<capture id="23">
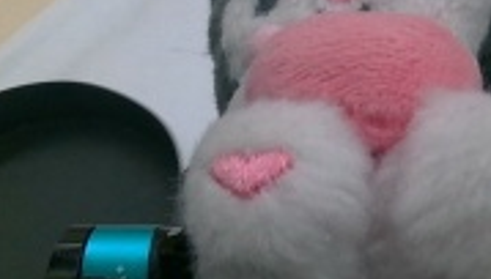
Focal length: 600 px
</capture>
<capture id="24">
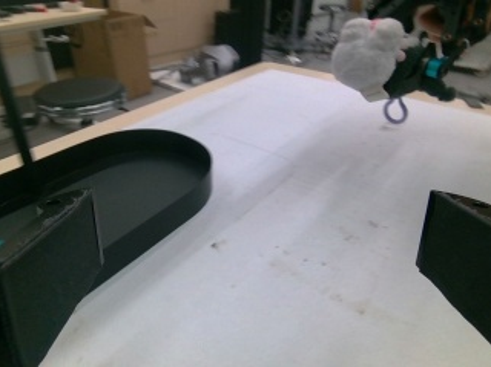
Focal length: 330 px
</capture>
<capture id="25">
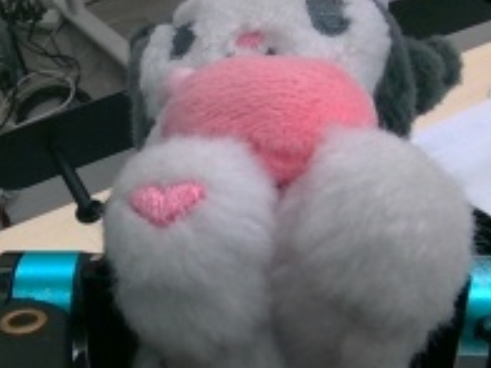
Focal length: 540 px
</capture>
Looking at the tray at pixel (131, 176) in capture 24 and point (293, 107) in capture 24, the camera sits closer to the tray at pixel (131, 176) in capture 24.
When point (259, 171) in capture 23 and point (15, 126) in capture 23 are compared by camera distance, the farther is point (15, 126) in capture 23.
